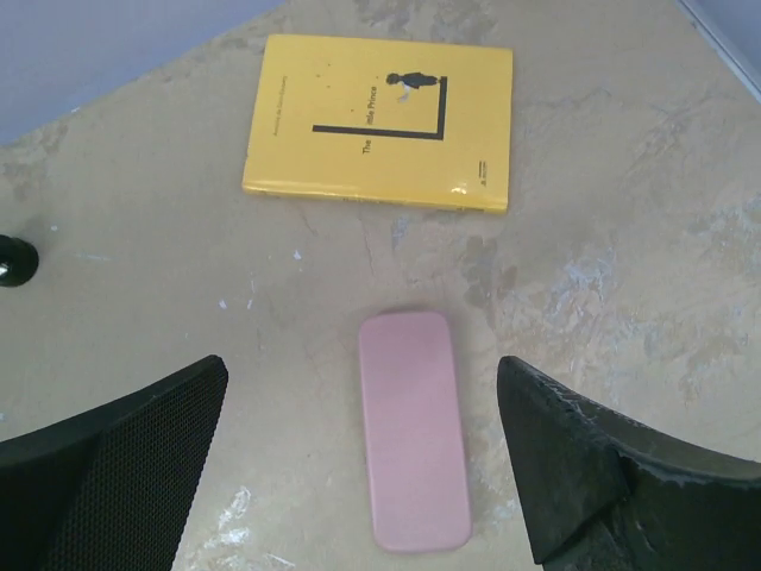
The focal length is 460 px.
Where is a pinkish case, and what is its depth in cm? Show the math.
Location: (413, 431)
Edge pixels: (365, 437), (461, 427)
Size in pixels = sqrt((461 - 365)^2 + (437 - 427)^2) = 97 px
Real size: about 7.1 cm
Distance from the camera = focal length * real size / size in pixels = 460 * 7.1 / 97 = 33.7 cm
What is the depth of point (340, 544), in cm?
33.5
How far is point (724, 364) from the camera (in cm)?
35.3
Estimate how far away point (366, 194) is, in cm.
37.4
